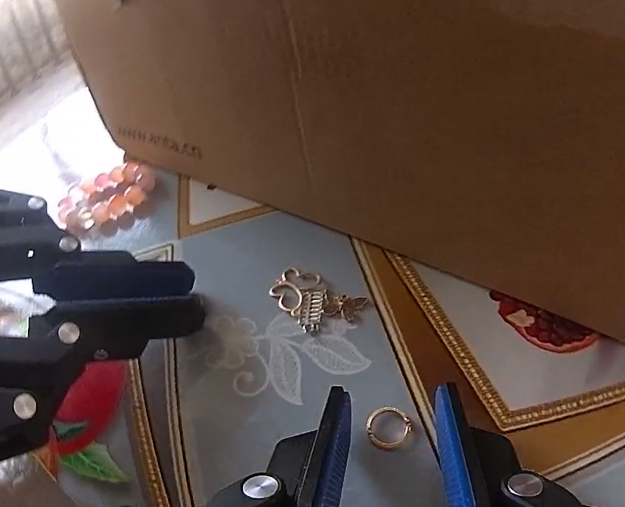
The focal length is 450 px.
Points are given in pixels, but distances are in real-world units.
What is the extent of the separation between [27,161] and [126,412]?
0.24 m

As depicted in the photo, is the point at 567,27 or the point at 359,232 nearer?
the point at 567,27

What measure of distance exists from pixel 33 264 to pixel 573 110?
174 mm

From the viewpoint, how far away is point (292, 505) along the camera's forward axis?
7.7cm

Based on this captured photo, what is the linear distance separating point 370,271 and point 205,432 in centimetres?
8.4

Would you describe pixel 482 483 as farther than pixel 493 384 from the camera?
No

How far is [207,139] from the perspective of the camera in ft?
0.63

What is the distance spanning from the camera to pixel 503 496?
70mm

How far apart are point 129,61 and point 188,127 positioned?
4.4cm

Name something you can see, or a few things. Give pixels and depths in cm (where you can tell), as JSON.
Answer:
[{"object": "gold butterfly brooch", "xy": [313, 300], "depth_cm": 16.4}, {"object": "pink bead bracelet", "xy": [109, 198]}, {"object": "small gold ring", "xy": [388, 428]}, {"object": "large torn-edged cardboard box", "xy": [456, 141], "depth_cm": 11.6}]

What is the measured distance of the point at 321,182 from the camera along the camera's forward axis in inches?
6.56

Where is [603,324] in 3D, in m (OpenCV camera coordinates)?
(0.096, 0.023, 0.127)

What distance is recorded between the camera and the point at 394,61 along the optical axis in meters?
0.11

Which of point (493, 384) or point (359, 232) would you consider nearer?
point (493, 384)

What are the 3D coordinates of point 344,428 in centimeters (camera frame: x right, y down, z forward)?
(0.7, 4.5, 11.1)

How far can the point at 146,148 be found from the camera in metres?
0.23

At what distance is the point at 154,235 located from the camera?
20.5cm

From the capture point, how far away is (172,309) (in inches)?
5.89
